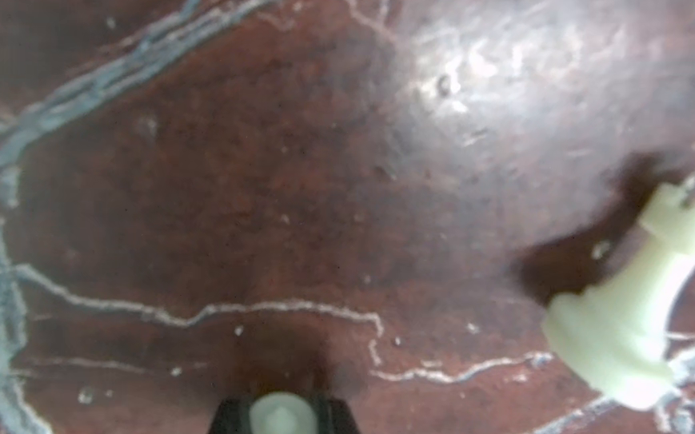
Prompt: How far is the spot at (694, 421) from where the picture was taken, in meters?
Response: 0.126 meters

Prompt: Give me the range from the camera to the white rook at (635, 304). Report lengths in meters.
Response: 0.086 meters

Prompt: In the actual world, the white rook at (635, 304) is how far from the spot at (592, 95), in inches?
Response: 1.2 inches

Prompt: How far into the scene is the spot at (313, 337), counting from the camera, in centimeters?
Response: 9.7 centimeters

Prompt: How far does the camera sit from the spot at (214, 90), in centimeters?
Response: 6.7 centimeters

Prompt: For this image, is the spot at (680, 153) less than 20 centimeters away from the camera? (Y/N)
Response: Y

